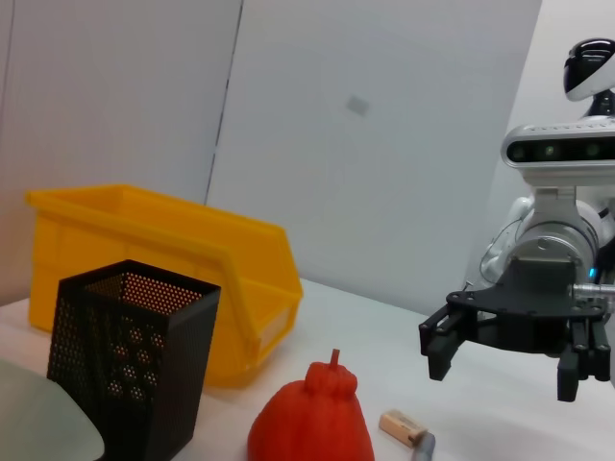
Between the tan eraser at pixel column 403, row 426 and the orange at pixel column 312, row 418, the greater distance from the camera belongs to the tan eraser.
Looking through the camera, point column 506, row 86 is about seventy-seven centimetres away.
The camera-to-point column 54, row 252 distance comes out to forty-eight centimetres.
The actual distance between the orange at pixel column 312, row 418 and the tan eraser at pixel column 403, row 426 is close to thirteen centimetres.
